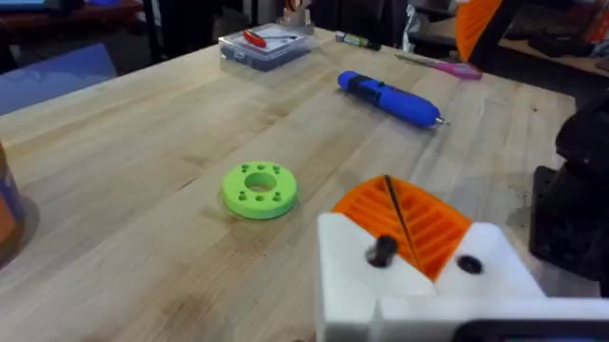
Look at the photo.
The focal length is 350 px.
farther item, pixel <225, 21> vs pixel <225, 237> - Pixel <225, 21>
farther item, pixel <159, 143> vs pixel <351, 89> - Pixel <351, 89>
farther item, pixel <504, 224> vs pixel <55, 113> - Pixel <55, 113>
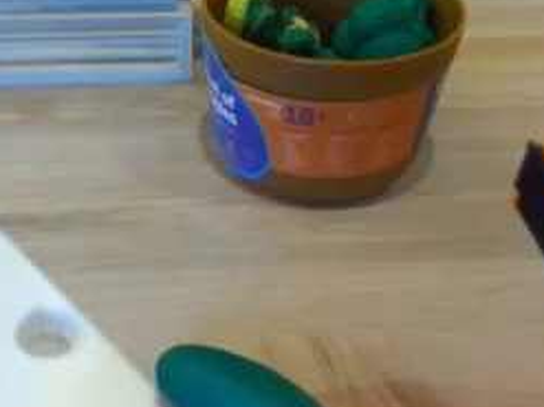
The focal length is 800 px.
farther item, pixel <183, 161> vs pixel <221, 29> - Pixel <183, 161>
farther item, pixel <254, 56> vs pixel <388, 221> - Pixel <388, 221>
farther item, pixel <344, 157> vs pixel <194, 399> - Pixel <344, 157>
